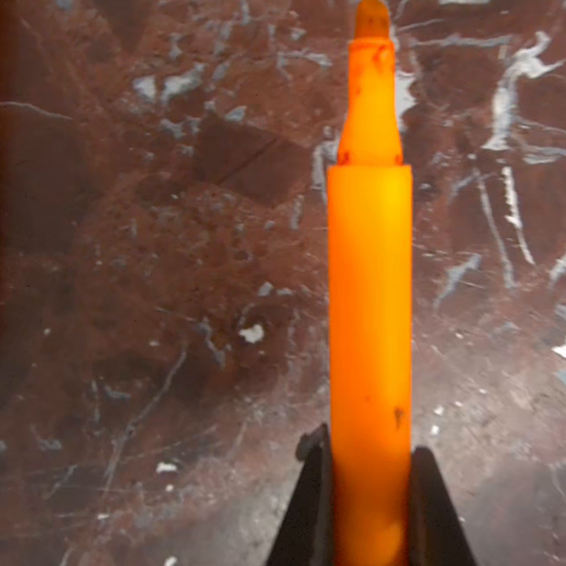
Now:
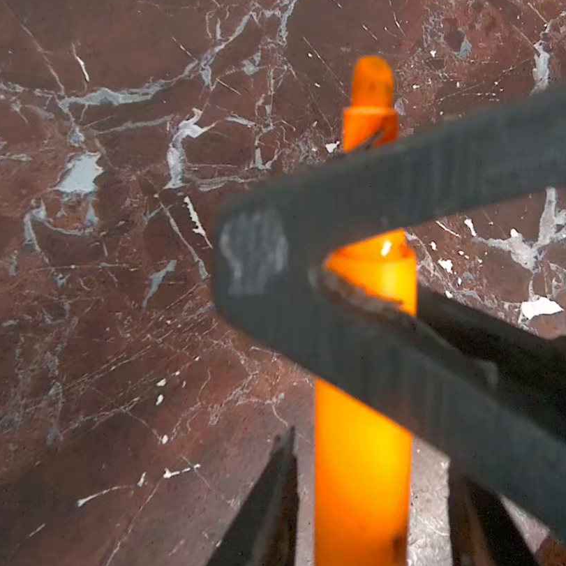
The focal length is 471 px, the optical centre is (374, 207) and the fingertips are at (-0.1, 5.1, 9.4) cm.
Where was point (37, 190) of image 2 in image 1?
[333, 114]
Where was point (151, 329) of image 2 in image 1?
[438, 340]
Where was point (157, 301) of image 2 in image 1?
[450, 304]
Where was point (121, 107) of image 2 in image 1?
[448, 8]
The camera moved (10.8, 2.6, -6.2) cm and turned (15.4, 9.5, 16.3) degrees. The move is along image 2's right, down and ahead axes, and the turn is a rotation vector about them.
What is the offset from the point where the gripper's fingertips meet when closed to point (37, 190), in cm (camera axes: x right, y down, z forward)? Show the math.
In image 1: (333, 114)
Lens distortion: small
Without the rotation = (333, 114) rotated by (-15.4, -9.5, -16.3) degrees = (247, 266)
Parallax in x = 247 - 37 = 210 px
Pixels from centre = 247 - 374 = -127 px
Depth = (focal length × move right - pixels from centre × move ahead) / parallax = (471 × 10.8 - (-127) × (-6.2)) / 210 = (5086.8 - 787.4) / 210 = 4299.4 / 210 = 20.5 cm
Right of the camera = (x - centre x) × depth / focal length = (37 - 374) × 20.5 / 471 = -14.7 cm
Down from the camera = (y - centre y) × depth / focal length = (190 - 207) × 20.5 / 471 = -0.7 cm
Offset = (right, down, depth) - fingertips = (-14.7, -0.7, 20.5) - (-0.1, 5.1, 9.4) = (-14.6, -5.8, 11.1) cm
If I closed now, would that point be between the fingertips? no
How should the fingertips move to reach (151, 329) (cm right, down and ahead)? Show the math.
In image 1: (438, 340)
Lens distortion: small
Without the rotation = (438, 340) rotated by (-15.4, -9.5, -16.3) degrees = (420, 471)
Parallax in x = 420 - 151 = 269 px
Pixels from centre = 420 - 374 = 46 px
Depth = (focal length × move right - pixels from centre × move ahead) / parallax = (471 × 10.8 - 46 × (-6.2)) / 269 = (5086.8 - (-285.2)) / 269 = 5372 / 269 = 20.0 cm
Right of the camera ≈ -9.5 cm
Down from the camera ≈ 4.8 cm
Offset = (right, down, depth) - fingertips = (-9.5, 4.8, 20.0) - (-0.1, 5.1, 9.4) = (-9.4, -0.3, 10.6) cm
If I closed now, would that point be between the fingertips? no
